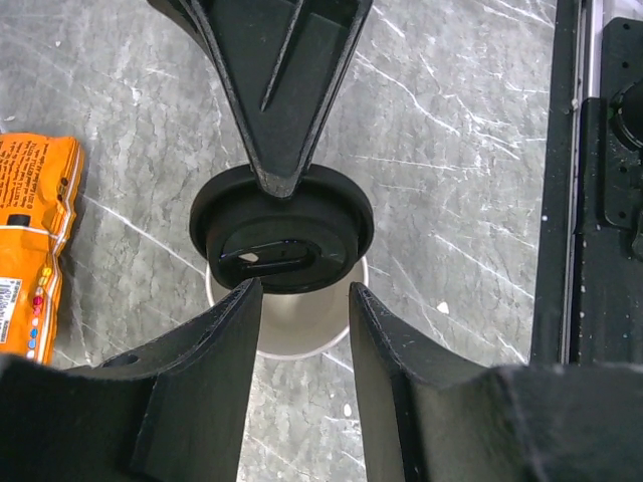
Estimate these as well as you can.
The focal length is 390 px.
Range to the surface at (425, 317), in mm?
about 305 mm
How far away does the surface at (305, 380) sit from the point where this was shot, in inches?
about 11.5 in
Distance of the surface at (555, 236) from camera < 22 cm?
no
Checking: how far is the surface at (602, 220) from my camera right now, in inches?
about 12.7 in
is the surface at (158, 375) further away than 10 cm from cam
no
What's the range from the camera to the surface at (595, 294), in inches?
about 12.3 in
